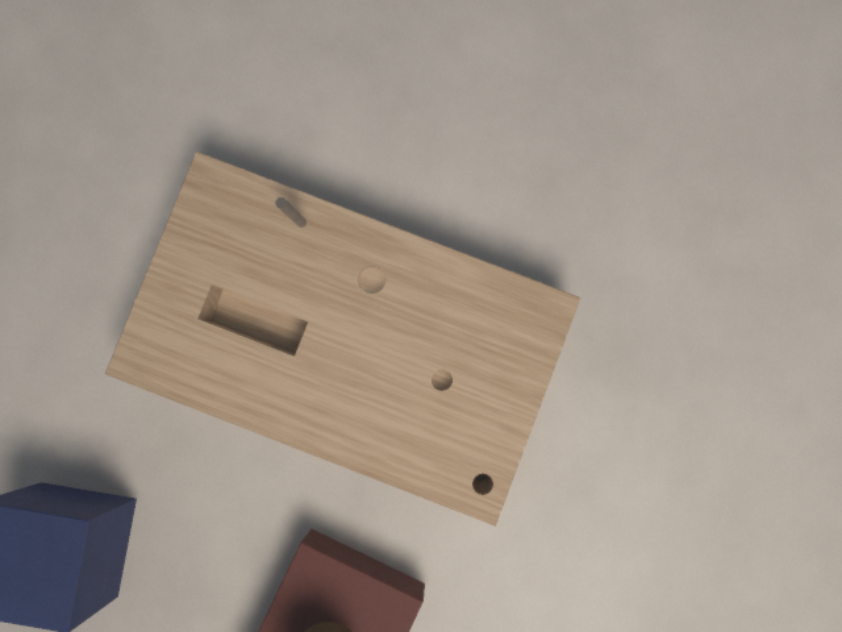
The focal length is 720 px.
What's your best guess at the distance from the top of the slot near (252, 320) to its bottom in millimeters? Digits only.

18

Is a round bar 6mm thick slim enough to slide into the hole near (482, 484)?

yes

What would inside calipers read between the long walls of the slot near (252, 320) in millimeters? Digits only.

16

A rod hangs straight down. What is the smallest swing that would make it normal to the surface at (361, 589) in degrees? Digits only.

0

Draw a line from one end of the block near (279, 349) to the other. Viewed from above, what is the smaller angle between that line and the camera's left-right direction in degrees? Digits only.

21

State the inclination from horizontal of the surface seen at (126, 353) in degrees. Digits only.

0

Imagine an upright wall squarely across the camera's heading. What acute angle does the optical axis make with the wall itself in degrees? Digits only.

4

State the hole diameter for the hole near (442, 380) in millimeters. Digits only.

9

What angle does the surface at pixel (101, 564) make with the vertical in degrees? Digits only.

0

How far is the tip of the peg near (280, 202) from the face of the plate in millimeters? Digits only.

41

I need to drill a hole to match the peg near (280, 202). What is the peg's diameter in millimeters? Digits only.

4

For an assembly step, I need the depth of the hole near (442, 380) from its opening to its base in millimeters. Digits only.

7

